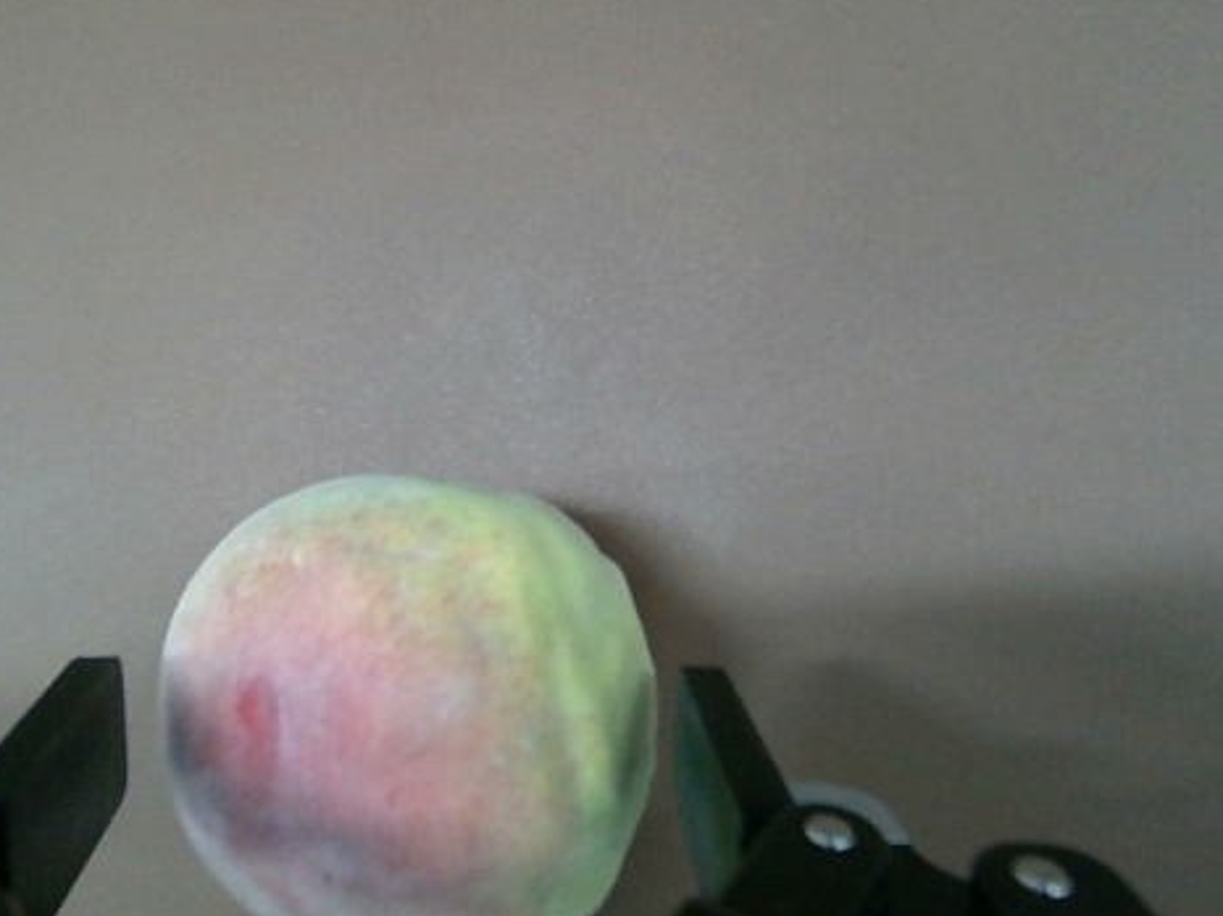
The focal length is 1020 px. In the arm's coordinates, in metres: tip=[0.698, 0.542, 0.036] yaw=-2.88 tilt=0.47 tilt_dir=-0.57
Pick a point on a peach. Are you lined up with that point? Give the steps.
Peach: pixel (406, 685)
Going straight down, the gripper lands at: (407, 693)
Error right in the image ≈ 0.012 m
Error up in the image ≈ 0.005 m
Image right, in the arm's axes = (cos(yaw), sin(yaw)) = (cos(-2.88), sin(-2.88)) = (-0.966, -0.259)
Image up, in the arm's axes = (-sin(yaw), cos(yaw)) = (0.259, -0.966)
Move = error right × image right + error up × image up = 0.012 × (-0.966, -0.259) + 0.005 × (0.259, -0.966) = (-0.010, -0.008) m
Goal = tip + move = (0.698, 0.542) + (-0.010, -0.008) = (0.688, 0.534) m
Distance to move = √((-0.010)² + (-0.008)²) = 0.013 m
Lined up (within 0.02 m)? 0.013 < 0.02, so yes
